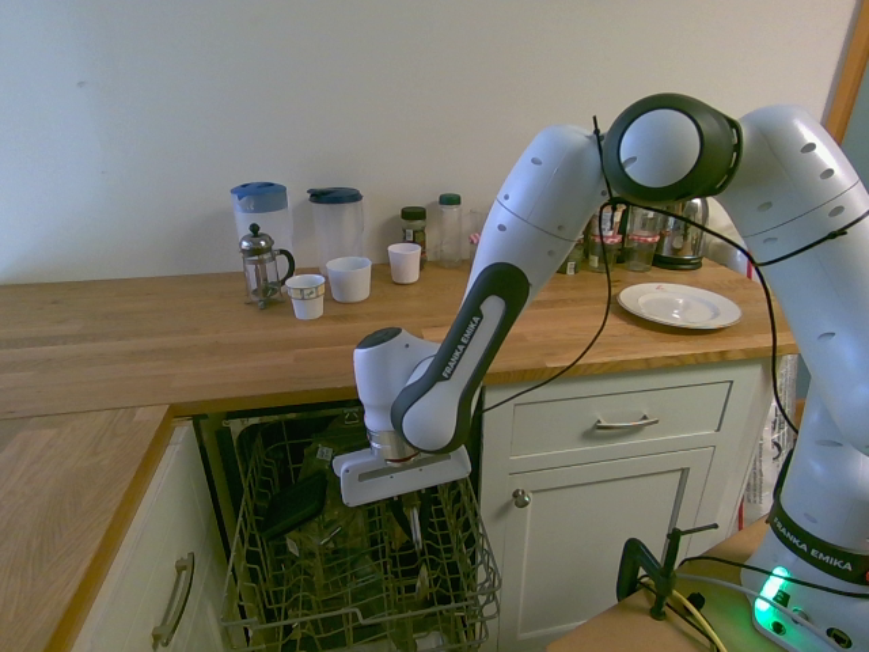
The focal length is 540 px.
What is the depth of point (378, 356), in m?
0.731
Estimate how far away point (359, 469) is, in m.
0.796
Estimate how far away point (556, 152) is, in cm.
58.6
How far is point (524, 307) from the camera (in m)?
0.628
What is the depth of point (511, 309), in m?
0.612
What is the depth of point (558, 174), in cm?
58.6
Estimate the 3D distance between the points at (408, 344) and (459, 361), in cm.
13.2
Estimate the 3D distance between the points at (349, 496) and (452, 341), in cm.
33.0
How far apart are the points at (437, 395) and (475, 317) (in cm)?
10.5
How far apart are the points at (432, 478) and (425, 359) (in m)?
0.204
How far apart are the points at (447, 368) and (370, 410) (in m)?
0.182
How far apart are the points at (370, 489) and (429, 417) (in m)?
0.234
